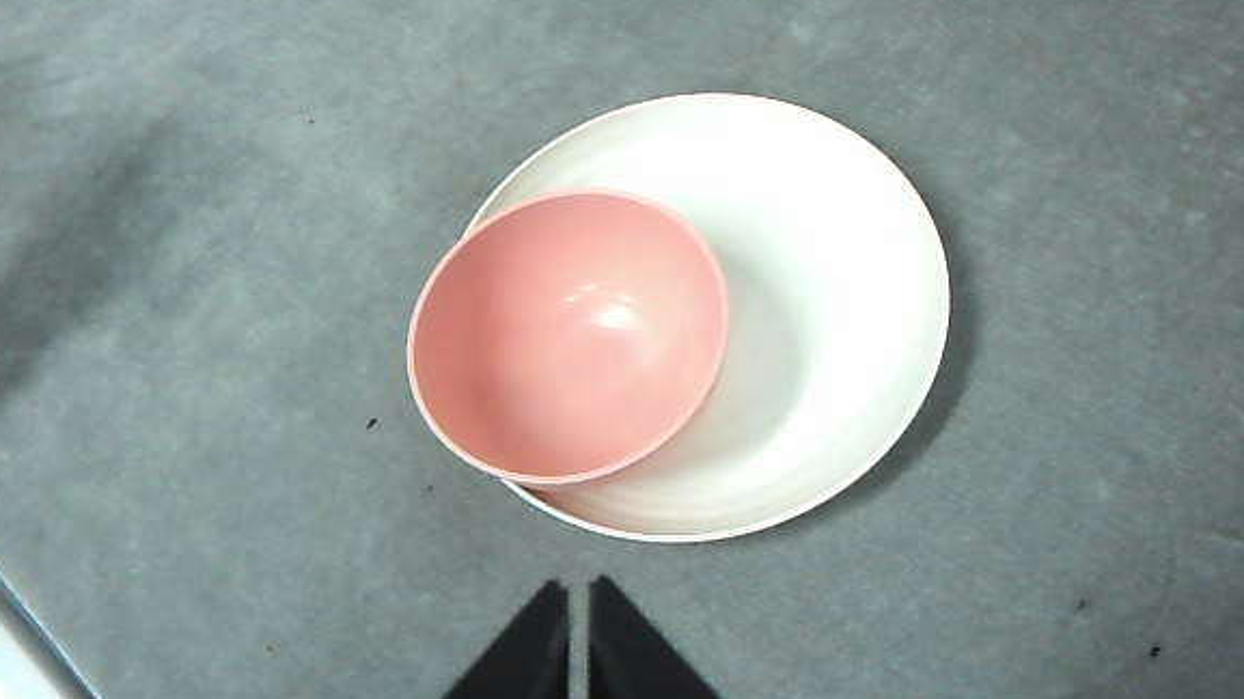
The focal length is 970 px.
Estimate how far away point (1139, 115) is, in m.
0.40
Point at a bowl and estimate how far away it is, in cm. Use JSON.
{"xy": [568, 333], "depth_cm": 40.6}
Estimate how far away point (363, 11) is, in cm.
53.7
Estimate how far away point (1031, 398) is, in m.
0.36
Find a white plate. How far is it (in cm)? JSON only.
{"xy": [822, 236], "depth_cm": 40.1}
